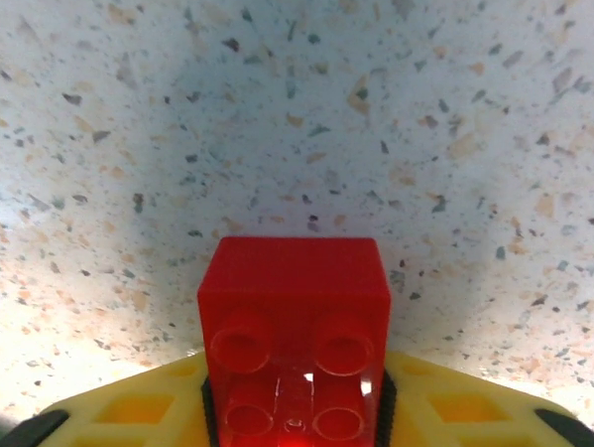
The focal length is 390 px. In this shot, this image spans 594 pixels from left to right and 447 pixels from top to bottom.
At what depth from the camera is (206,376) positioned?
0.07 m

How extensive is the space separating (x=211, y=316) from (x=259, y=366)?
11 millimetres

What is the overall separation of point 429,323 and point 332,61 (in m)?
0.06

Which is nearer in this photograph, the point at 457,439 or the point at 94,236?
the point at 457,439

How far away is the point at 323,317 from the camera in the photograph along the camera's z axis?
6.4 centimetres

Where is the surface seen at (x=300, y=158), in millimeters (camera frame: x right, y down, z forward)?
(1, -12, 72)

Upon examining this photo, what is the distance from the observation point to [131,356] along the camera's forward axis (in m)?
0.10

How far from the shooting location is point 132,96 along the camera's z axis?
0.07 metres

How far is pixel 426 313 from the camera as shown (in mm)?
85

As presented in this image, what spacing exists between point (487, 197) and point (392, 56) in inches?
1.24

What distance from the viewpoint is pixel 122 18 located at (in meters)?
0.06

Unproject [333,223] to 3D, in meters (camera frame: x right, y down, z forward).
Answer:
(0.007, 0.000, 0.077)

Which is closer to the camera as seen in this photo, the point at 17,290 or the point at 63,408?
the point at 63,408

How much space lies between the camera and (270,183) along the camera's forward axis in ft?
0.24

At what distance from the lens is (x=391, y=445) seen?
72mm

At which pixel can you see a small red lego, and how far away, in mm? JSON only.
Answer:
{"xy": [293, 339], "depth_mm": 66}

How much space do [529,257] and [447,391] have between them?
31 mm
